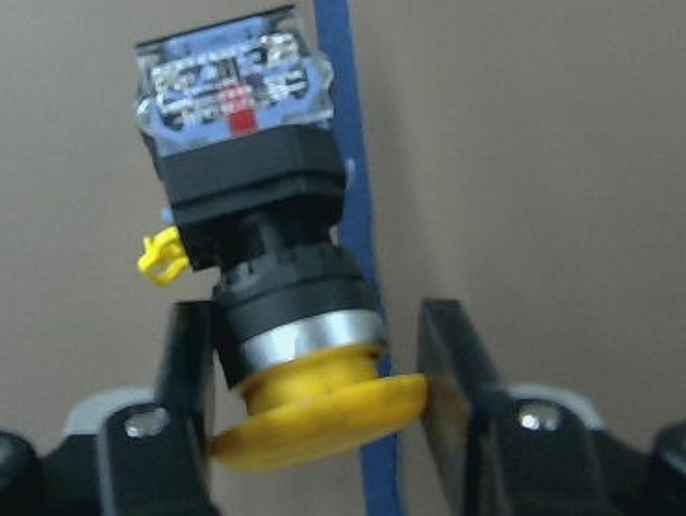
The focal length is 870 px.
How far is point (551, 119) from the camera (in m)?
0.21
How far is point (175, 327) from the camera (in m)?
0.15
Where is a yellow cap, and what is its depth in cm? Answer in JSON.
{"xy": [317, 407], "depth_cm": 13.3}
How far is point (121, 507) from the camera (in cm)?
9.0
